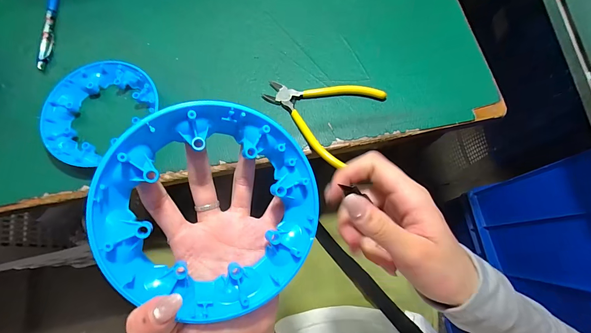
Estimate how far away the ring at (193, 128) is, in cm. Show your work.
Opposite edges: (85, 212), (318, 212)
Real size across the line of sight ≈ 15.4 cm
Apparent size = 318 - 85 = 233 px
Focal length ≈ 300 px
Depth = focal length × real size / apparent size = 300 × 15.4 / 233 = 19.8 cm
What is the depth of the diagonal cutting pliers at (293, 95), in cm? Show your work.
Opposite edges: (261, 96), (386, 94)
Real size across the line of sight ≈ 15.7 cm
Apparent size = √((386 - 261)² + (96 - 94)²) = 125 px
Depth = focal length × real size / apparent size = 300 × 15.7 / 125 = 37.7 cm
